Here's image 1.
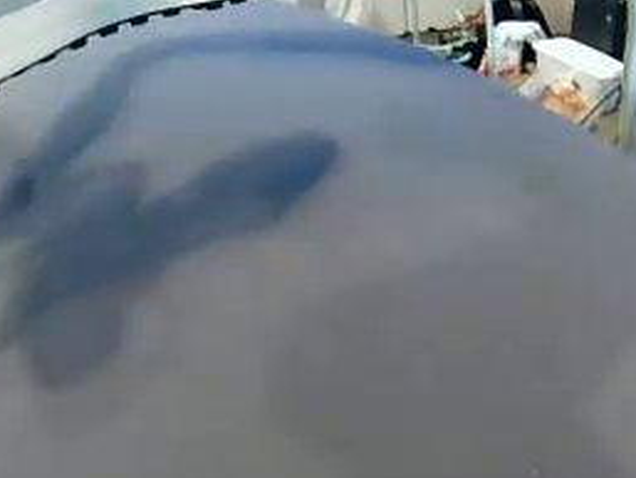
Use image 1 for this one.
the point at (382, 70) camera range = 59.6 centimeters.
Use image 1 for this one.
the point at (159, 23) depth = 90.7 centimeters.
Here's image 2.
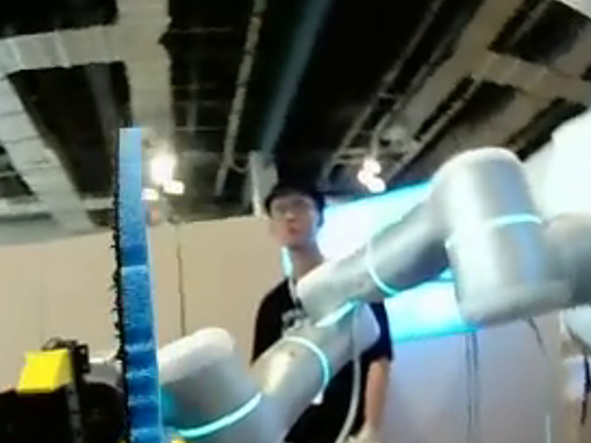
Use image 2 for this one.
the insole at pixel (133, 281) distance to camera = 9.2 centimeters.
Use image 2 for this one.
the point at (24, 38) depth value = 476.2 centimeters.
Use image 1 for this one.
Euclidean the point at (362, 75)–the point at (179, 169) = 25.0 centimeters.
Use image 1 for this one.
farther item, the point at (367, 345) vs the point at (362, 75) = The point at (362, 75).
